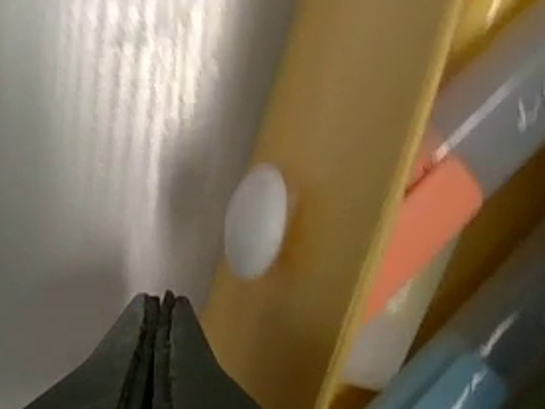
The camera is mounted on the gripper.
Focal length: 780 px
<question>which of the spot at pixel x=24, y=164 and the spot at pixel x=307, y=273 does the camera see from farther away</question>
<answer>The spot at pixel x=24, y=164.</answer>
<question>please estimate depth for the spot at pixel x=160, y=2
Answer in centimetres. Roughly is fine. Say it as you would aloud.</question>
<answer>Seventeen centimetres.</answer>
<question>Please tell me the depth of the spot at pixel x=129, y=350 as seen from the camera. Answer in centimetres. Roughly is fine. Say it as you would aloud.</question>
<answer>Eleven centimetres.</answer>
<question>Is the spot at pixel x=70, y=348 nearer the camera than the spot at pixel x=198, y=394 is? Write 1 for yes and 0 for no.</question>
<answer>0</answer>
